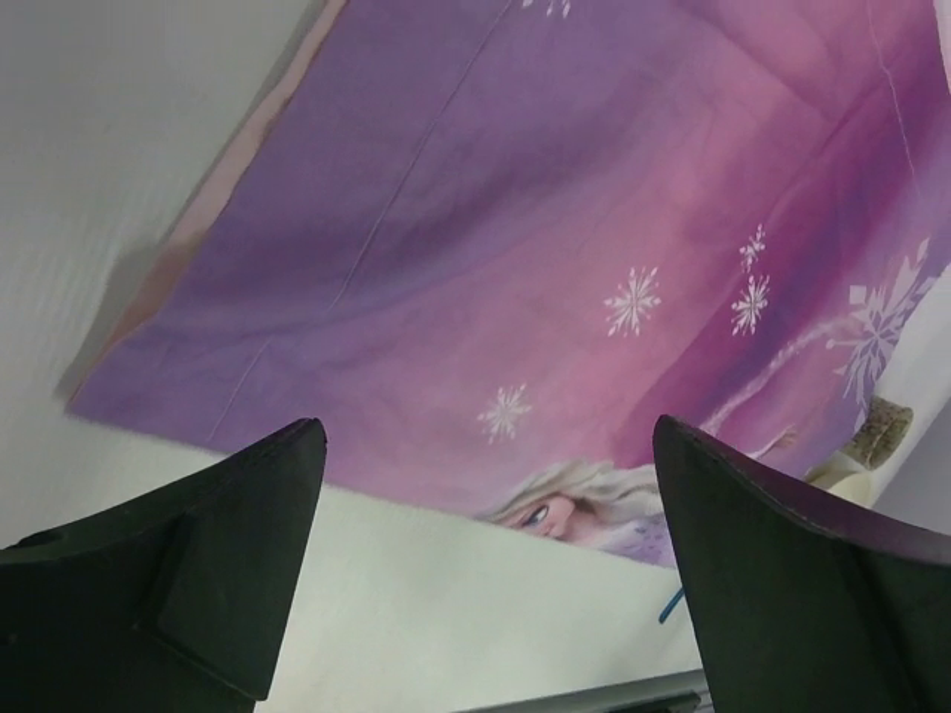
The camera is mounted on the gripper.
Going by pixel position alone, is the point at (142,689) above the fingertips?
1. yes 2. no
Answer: 2. no
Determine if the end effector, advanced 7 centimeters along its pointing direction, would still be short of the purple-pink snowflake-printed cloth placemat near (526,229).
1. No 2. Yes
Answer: 2. Yes
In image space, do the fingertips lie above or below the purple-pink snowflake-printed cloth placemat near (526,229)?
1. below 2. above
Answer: 1. below
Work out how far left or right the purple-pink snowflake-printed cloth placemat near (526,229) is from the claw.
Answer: Right: 0.7 inches
